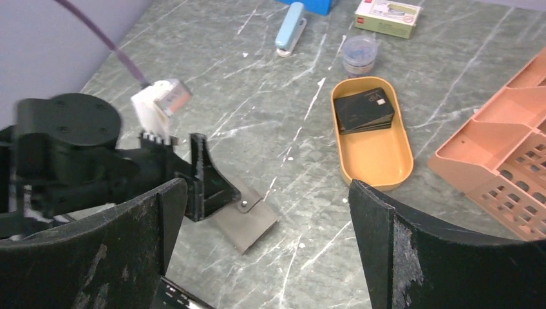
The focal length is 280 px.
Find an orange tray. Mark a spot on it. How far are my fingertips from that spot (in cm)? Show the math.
Where the fingertips would meet: at (267, 188), depth ≈ 14.9 cm
Orange tray: at (376, 157), depth ≈ 44.6 cm
Forward = object depth - fingertip depth = 44.6 - 14.9 = 29.7 cm
Right of the fingertips ≈ 16.3 cm
Down from the fingertips ≈ -1.2 cm
Distance = sqrt(forward^2 + right^2 + down^2) = sqrt(29.7^2 + 16.3^2 + (-1.2)^2) = 33.9 cm
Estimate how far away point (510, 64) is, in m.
0.482
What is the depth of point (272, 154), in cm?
48.5
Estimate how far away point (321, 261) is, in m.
0.403
